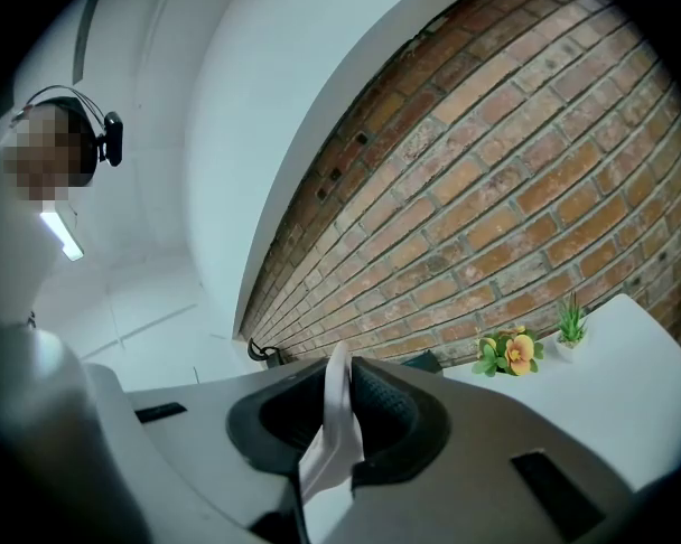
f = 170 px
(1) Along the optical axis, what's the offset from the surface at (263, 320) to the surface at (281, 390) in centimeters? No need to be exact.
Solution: -116 cm
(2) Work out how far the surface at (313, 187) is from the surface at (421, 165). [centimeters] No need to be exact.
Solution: 33 cm
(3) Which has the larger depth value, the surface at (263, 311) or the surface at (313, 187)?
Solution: The surface at (263, 311)
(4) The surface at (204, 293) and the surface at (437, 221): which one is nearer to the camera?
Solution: The surface at (437, 221)
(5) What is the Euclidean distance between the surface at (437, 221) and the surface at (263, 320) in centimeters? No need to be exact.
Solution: 131 cm
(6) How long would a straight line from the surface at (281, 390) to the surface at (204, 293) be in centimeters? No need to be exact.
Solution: 301 cm
